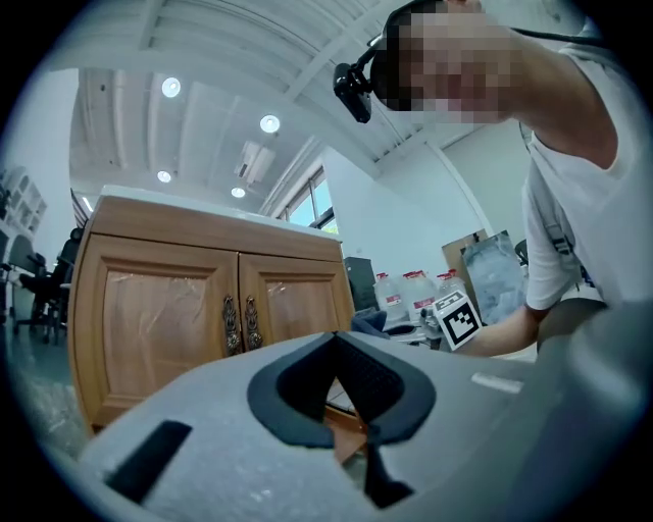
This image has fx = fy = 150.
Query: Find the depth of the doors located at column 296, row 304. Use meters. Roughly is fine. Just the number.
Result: 0.31
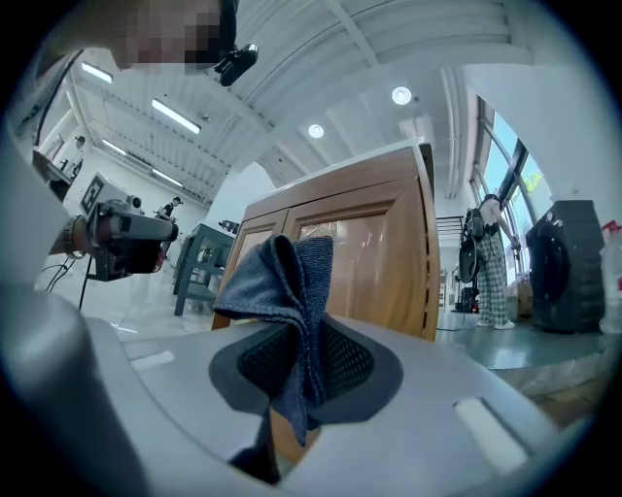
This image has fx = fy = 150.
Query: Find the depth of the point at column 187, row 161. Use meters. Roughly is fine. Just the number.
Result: 3.28
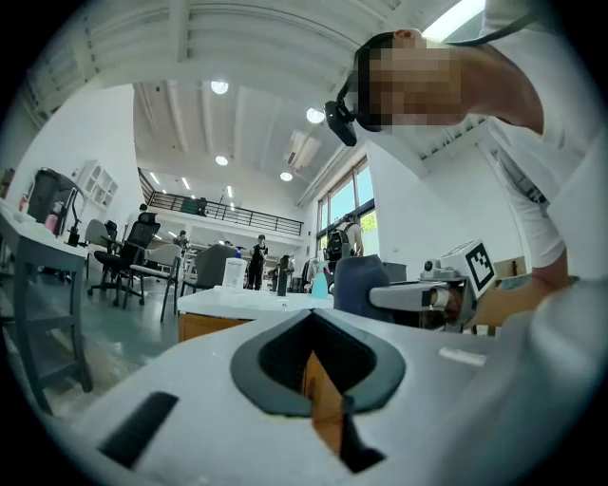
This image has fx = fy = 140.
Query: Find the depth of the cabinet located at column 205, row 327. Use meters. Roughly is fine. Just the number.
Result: 0.23
